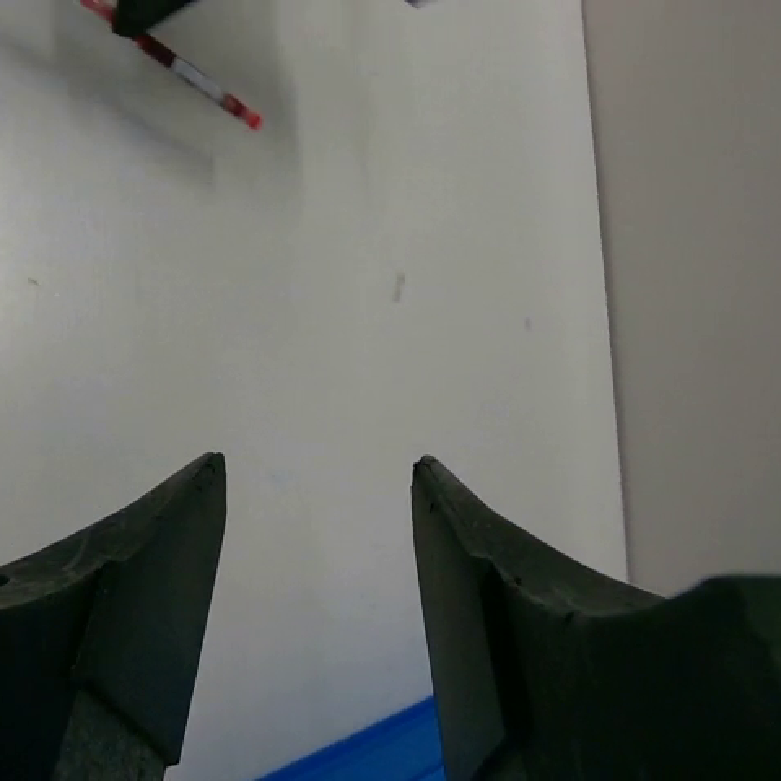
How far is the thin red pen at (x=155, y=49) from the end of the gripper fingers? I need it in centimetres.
30.4cm
